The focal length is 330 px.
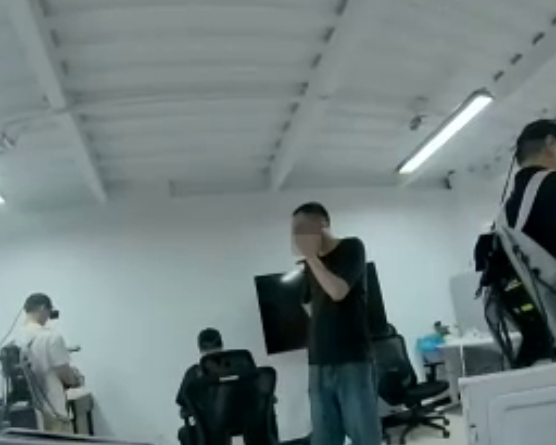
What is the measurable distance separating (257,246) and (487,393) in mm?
3175

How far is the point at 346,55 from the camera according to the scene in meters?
2.208

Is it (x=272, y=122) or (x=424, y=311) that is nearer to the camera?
(x=272, y=122)

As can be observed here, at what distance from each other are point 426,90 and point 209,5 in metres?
2.054

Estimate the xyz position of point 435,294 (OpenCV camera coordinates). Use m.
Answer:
(1.958, 0.809, 3.890)

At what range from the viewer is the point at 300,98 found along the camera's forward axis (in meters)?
2.765

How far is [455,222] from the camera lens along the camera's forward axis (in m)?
4.414

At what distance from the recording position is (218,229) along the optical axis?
3.433m

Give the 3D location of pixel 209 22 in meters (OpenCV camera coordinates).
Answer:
(-0.389, -1.285, 1.996)

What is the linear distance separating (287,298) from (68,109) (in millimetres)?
2383

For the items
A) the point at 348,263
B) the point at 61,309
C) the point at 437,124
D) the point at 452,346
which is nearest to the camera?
the point at 348,263

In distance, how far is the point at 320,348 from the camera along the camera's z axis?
163.2cm

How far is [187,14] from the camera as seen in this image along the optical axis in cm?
189.3

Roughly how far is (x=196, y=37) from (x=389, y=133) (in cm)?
226.6

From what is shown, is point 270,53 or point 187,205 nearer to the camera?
point 270,53

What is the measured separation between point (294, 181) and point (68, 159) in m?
2.419

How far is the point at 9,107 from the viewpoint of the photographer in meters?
1.940

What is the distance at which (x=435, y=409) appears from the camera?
3.096m

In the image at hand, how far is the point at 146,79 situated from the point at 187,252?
1.674 meters

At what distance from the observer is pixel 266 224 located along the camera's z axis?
361.7 centimetres

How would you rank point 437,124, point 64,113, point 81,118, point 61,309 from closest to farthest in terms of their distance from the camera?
1. point 64,113
2. point 81,118
3. point 61,309
4. point 437,124

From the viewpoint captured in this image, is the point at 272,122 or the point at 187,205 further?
the point at 187,205

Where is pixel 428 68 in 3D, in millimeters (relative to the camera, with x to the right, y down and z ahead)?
(1280, -1328, 2728)
